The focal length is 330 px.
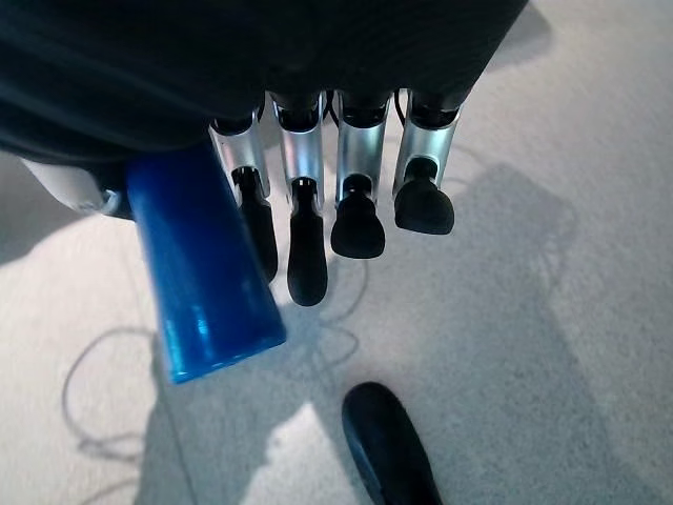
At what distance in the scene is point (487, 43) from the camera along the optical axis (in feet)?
0.210

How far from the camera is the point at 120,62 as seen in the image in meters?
0.051

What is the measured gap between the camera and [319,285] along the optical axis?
132 millimetres

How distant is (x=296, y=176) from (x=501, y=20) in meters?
0.090

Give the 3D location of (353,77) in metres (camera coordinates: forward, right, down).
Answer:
(0.067, 0.007, -0.039)

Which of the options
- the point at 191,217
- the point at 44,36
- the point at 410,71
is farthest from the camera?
the point at 191,217

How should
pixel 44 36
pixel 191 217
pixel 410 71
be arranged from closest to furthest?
pixel 44 36, pixel 410 71, pixel 191 217

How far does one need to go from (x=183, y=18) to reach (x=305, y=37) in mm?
19

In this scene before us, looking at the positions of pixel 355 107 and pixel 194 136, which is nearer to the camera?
pixel 194 136

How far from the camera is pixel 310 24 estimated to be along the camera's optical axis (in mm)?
54

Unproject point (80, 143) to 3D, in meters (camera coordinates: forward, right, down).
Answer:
(0.062, -0.045, -0.023)

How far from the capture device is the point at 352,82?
6.8cm

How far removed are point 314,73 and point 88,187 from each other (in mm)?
63

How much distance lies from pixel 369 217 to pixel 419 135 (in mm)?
33

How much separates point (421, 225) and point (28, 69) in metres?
0.106

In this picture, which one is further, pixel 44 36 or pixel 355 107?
pixel 355 107

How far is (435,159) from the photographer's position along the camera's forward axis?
120mm

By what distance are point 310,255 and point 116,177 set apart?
69 mm

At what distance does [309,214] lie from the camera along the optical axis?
13.9 cm

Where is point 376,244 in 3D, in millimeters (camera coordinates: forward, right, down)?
(123, 21, -9)

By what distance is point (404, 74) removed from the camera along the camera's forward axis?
0.221 feet

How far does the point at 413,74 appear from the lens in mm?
68

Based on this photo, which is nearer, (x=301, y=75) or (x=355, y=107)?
(x=301, y=75)
